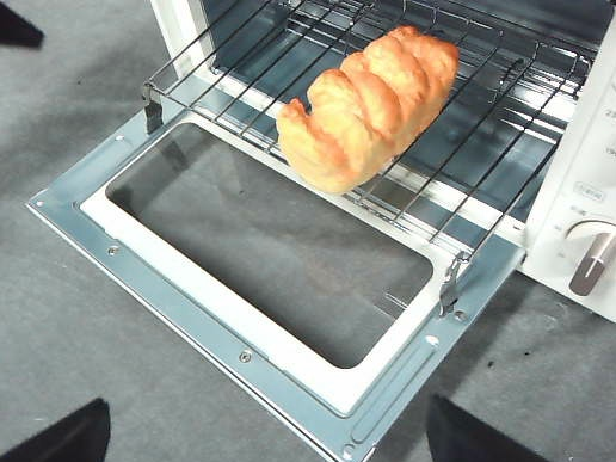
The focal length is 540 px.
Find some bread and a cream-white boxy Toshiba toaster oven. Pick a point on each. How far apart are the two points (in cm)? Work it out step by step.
Bread: at (373, 104), depth: about 27.0 cm
Cream-white boxy Toshiba toaster oven: at (327, 301), depth: about 36.1 cm
Gap across the image: about 10.2 cm
Depth gap = 36.1 - 27.0 = 9.1 cm
Distance = sqrt(gap across the image^2 + depth gap^2) = sqrt(10.2^2 + 9.1^2) = 13.7 cm
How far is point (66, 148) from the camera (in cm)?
47.5
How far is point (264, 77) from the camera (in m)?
0.43
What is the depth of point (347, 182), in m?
0.28
